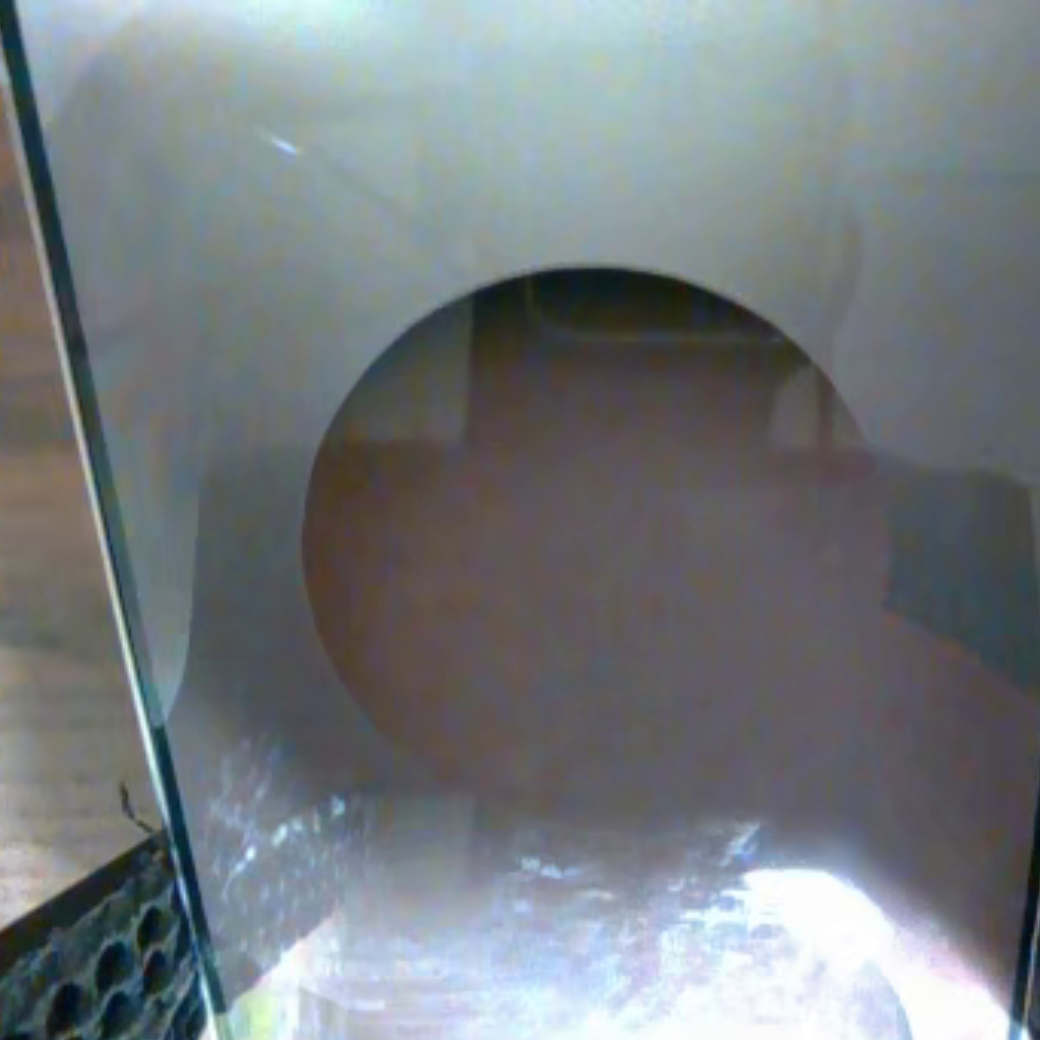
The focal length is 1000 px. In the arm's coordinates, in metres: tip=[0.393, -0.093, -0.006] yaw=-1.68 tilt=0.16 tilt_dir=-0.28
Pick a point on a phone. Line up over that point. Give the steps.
Phone: at (584, 303)
Spot straight below the gripper: (586, 899)
Error right in the image ≈ -0.001 m
Error up in the image ≈ 0.056 m
Image right, in the arm's axes = (cos(yaw), sin(yaw)) = (cos(-1.68), sin(-1.68)) = (-0.109, -0.994)
Image up, in the arm's axes = (-sin(yaw), cos(yaw)) = (0.994, -0.109)
Move = error right * image right + error up * image up = -0.001 * (-0.109, -0.994) + 0.056 * (0.994, -0.109) = (0.056, -0.005) m
Target = tip + move = (0.393, -0.093) + (0.056, -0.005) = (0.449, -0.098) m
Distance to move = sqrt(0.056^2 + (-0.005)^2) = 0.056 m
Already lined up (within 0.02 m)? 0.056 >= 0.02, so no
